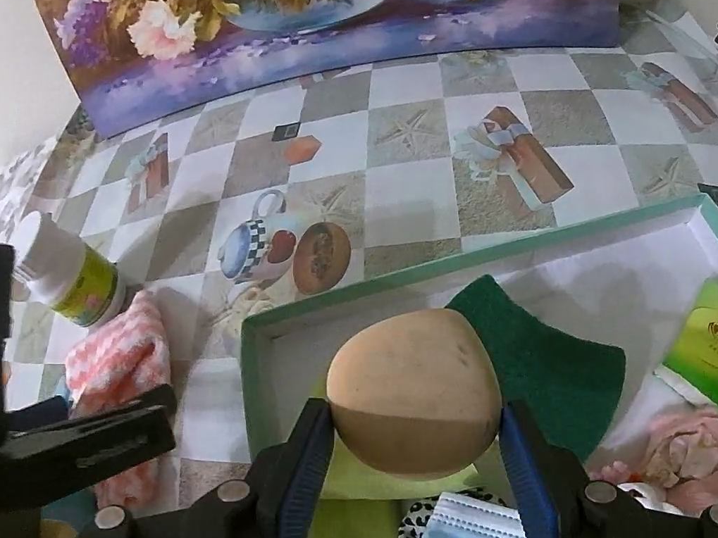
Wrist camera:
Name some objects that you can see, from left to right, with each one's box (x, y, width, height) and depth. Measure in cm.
- white plastic bottle: [11, 211, 114, 117], 22.5 cm
- pink striped towel: [65, 290, 105, 218], 22.9 cm
- light green cloth: [321, 437, 160, 64], 18.0 cm
- dark green cloth: [447, 275, 179, 187], 18.3 cm

